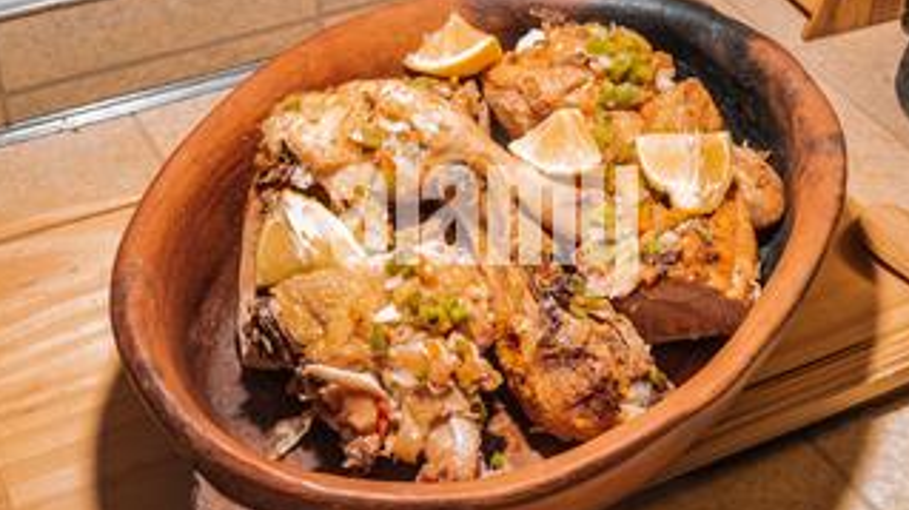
**Question:** how far away is the grilled chicken piece at [568, 72] from the camera in this shot
Report lengths in m. Answer in a sentence.
**Answer:** Relative to the camera, the grilled chicken piece at [568, 72] sits at a depth of 1.095 m.

**Question:** how much further is the spot at pixel [35, 27] than the spot at pixel [24, 366] from the cam
Report lengths in m. Answer in a sentence.
**Answer:** The distance from the camera to the spot at pixel [35, 27] exceeds that to the spot at pixel [24, 366] by 0.226 m.

**Question:** I'd like to know which is nearer the camera: the spot at pixel [653, 89] or the spot at pixel [596, 480]. Answer in a sentence.
**Answer:** From the camera's viewpoint, the closer of the spot at pixel [653, 89] and the spot at pixel [596, 480] is the spot at pixel [596, 480].

**Question:** What's the depth of the lemon wedge at [300, 240] in this frame, in m? Answer in a sentence.
**Answer:** The distance from the camera to the lemon wedge at [300, 240] comes out to 1.029 m.

**Question:** Roughly how far is the grilled chicken piece at [568, 72] from the lemon wedge at [300, 240] in the actual scene, in m? Answer in a sentence.
**Answer:** The distance separating the grilled chicken piece at [568, 72] and the lemon wedge at [300, 240] is roughly 0.174 m.

